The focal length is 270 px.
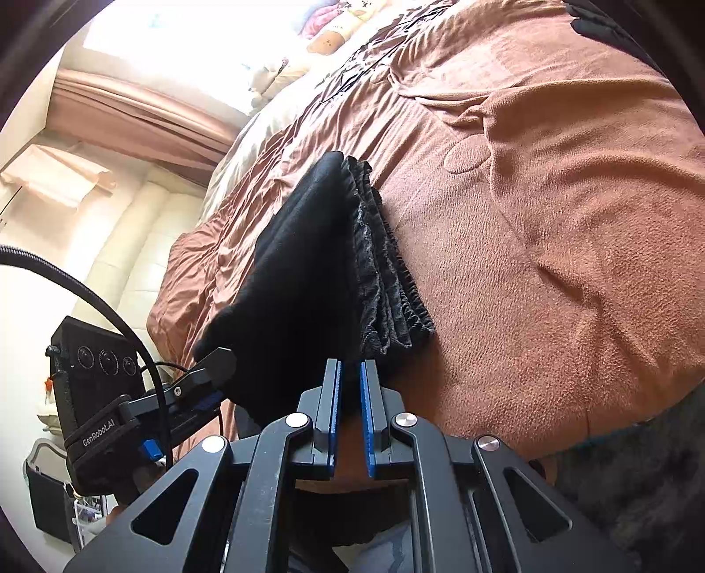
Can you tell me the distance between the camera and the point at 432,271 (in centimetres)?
21.9

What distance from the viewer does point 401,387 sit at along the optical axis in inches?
7.93

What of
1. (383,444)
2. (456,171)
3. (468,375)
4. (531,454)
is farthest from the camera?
(456,171)

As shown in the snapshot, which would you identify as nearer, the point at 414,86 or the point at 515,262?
the point at 515,262

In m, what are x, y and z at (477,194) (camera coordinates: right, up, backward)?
(0.110, 0.091, -0.209)

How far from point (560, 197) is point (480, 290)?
0.095 meters

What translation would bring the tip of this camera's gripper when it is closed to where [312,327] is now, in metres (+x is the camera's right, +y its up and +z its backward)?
(-0.025, 0.019, -0.045)

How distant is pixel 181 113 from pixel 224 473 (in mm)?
1940

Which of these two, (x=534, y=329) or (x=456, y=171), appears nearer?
(x=534, y=329)

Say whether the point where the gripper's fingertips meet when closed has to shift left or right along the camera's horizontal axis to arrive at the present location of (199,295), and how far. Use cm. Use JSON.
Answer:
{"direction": "left", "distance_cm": 51.2}

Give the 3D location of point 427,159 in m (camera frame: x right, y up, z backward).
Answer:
(0.086, 0.155, -0.268)

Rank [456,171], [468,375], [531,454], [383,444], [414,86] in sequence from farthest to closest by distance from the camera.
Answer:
[414,86] → [456,171] → [468,375] → [531,454] → [383,444]

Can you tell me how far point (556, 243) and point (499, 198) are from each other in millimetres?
63

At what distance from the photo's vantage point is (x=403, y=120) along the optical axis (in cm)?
33.5

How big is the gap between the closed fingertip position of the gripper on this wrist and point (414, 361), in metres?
0.087

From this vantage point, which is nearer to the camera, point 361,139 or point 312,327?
point 312,327

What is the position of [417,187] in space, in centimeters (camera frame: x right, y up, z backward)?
(7.1, 11.7, -26.5)

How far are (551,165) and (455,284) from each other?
12.9 cm

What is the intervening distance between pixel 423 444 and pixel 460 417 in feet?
0.355

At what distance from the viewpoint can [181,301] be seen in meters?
0.871

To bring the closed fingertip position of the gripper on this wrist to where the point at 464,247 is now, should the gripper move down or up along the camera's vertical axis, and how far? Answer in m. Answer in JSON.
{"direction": "up", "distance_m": 0.078}

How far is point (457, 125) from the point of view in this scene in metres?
0.249

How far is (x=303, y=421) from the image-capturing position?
0.258 ft

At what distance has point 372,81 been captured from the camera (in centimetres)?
42.9

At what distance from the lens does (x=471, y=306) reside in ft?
0.596

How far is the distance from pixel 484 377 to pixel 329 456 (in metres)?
0.125

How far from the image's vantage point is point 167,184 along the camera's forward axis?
60.43 inches
